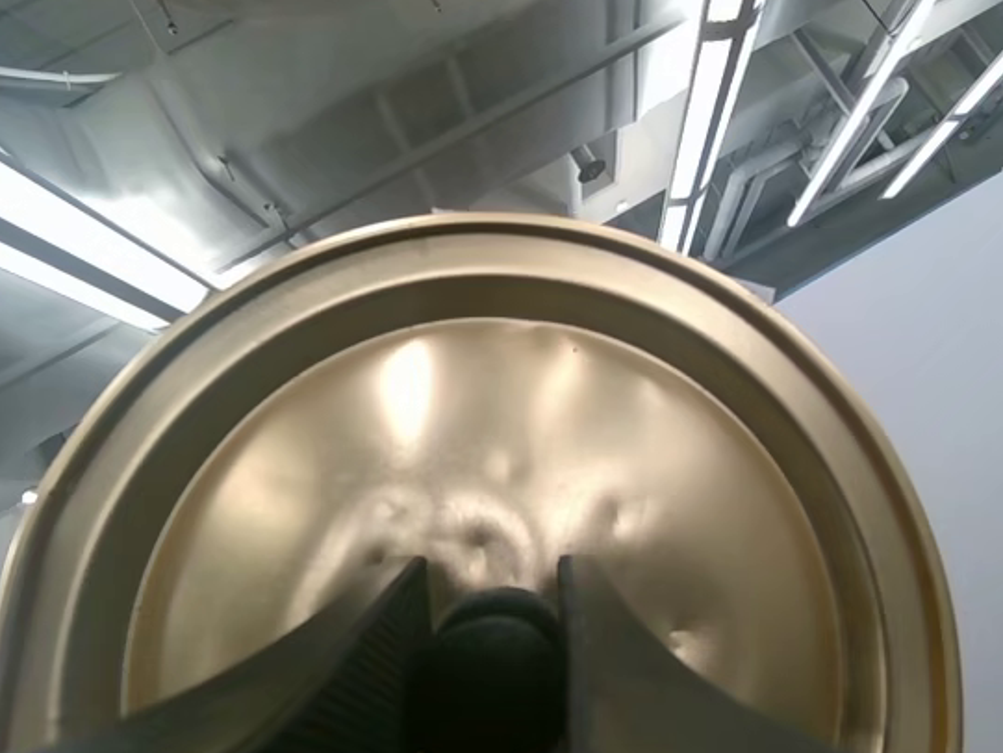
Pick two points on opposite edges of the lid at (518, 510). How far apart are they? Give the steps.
True size: about 16.8 cm
Opposite edges: (52, 470), (933, 547)
Size in the image = sqrt((933 - 52)^2 + (547 - 470)^2) = 884 px
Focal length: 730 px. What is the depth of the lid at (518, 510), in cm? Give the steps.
Distance = focal length * true size / size in the image = 730 * 16.8 / 884 = 13.9 cm
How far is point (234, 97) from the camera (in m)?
1.605
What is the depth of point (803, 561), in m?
0.147
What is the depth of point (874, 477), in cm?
14.3
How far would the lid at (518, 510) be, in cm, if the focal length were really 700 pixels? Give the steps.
Distance = focal length * true size / size in the image = 700 * 16.8 / 884 = 13.3 cm
